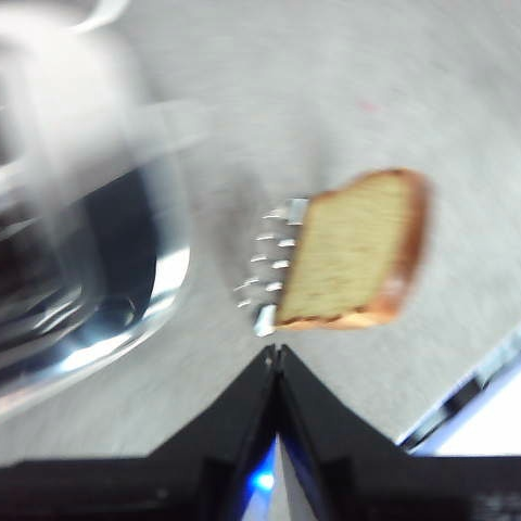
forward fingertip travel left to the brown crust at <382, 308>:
14.1 cm
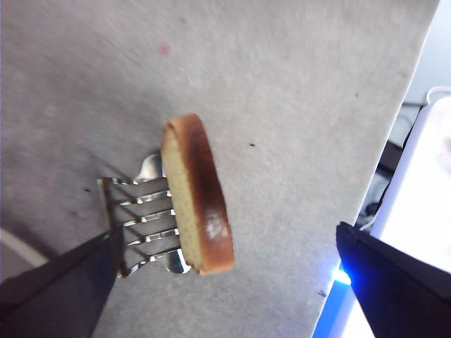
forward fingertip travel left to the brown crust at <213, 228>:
3.8 cm
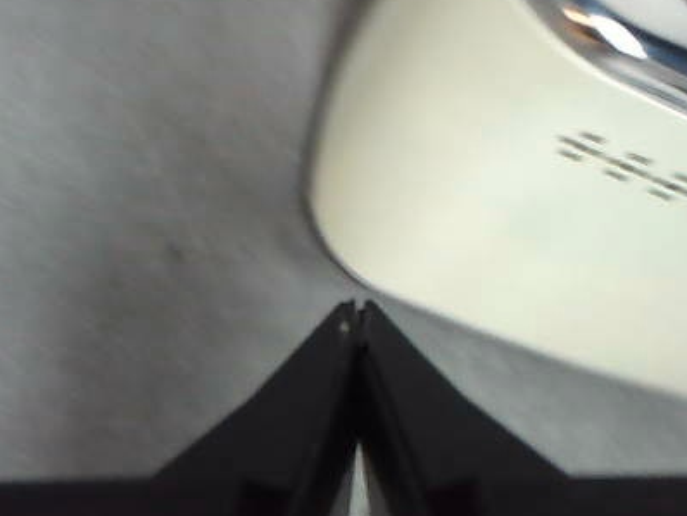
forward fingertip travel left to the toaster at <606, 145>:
6.7 cm
